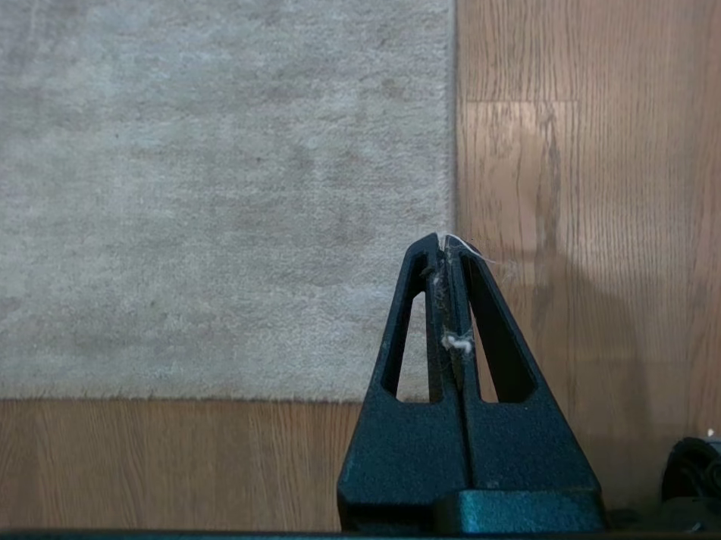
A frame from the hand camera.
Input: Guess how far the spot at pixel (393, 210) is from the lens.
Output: I'd estimate 556 millimetres.
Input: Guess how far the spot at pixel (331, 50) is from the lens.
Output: I'd estimate 554 millimetres.
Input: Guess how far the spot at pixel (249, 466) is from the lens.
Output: I'd estimate 599 millimetres.
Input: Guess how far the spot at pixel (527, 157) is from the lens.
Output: I'd estimate 547 millimetres.
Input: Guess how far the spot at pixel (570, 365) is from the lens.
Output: I'd estimate 554 millimetres.
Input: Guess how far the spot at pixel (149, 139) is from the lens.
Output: I'd estimate 580 millimetres.
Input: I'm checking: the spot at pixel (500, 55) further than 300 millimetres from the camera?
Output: Yes
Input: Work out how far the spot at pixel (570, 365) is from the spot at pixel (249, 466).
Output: The distance is about 402 millimetres.
